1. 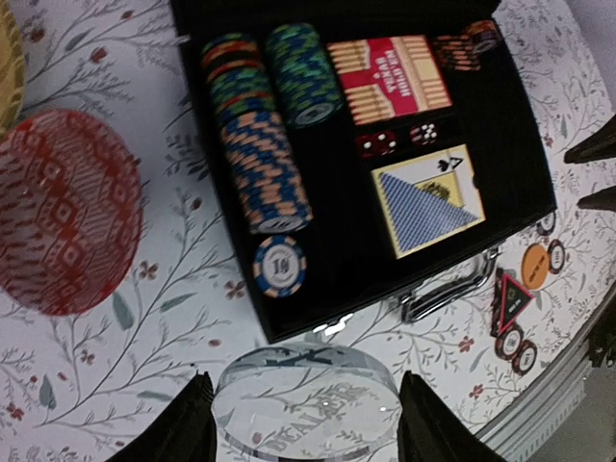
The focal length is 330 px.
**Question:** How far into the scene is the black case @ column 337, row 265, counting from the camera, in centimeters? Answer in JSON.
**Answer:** {"value_cm": 22.6}

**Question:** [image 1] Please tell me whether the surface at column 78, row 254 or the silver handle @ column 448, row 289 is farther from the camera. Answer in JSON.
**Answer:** {"value": "silver handle @ column 448, row 289"}

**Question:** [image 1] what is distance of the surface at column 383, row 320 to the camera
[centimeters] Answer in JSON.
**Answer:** {"value_cm": 24.8}

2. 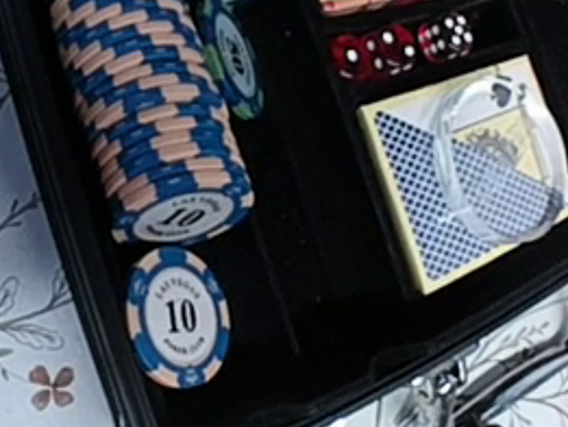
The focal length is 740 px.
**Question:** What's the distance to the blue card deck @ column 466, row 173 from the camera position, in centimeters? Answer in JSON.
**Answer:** {"value_cm": 24.9}

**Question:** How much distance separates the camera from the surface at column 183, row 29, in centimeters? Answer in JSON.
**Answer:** {"value_cm": 19.0}

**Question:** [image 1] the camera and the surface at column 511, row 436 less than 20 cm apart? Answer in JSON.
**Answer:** {"value": false}

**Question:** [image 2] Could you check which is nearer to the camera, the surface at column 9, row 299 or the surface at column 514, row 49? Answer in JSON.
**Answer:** {"value": "surface at column 9, row 299"}

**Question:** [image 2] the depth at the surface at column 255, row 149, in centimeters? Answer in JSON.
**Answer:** {"value_cm": 23.0}

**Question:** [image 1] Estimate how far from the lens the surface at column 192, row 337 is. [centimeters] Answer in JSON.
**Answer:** {"value_cm": 21.4}

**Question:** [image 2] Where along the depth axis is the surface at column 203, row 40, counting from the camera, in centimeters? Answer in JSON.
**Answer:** {"value_cm": 20.2}

